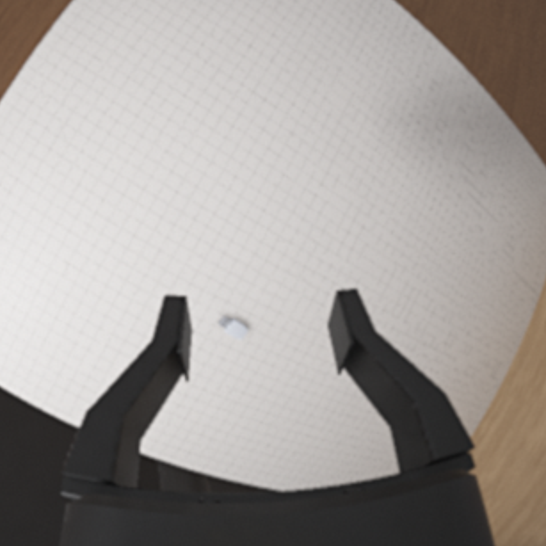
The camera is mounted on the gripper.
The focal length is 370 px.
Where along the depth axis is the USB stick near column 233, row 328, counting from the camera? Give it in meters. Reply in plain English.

In camera coordinates, the USB stick near column 233, row 328 has a depth of 0.43 meters.

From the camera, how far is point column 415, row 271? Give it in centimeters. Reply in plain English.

Relative to the camera, point column 415, row 271 sits at a depth of 52 centimeters.

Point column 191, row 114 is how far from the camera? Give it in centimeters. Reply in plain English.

Along the camera's viewing axis, point column 191, row 114 is 37 centimeters out.

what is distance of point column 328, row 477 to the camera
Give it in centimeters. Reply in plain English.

The distance between the lens and point column 328, row 477 is 55 centimeters.

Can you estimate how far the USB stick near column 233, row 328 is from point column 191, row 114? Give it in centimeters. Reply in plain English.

The distance separating point column 191, row 114 and the USB stick near column 233, row 328 is roughly 24 centimeters.

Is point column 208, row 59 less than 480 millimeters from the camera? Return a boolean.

true

